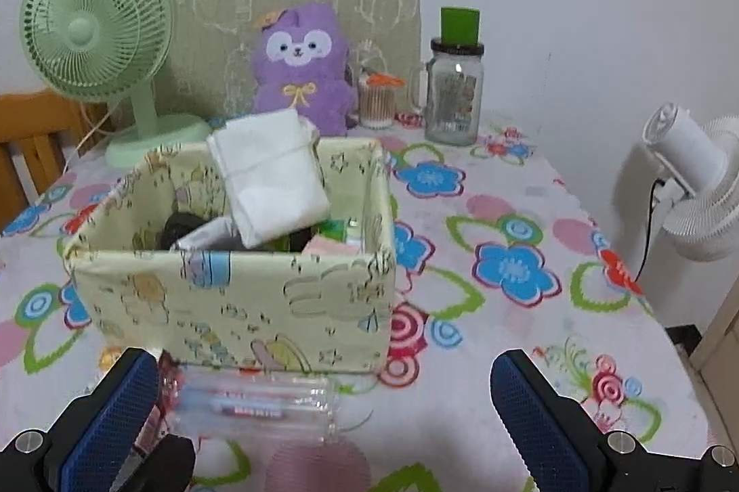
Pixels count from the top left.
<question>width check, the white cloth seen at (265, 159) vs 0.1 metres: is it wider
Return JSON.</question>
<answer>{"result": false}</answer>
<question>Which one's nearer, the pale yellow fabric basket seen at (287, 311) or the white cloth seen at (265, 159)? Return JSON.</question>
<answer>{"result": "pale yellow fabric basket"}</answer>
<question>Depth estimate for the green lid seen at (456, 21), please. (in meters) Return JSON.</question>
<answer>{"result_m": 0.456}</answer>
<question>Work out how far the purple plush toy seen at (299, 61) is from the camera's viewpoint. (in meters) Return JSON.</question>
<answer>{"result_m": 0.525}</answer>
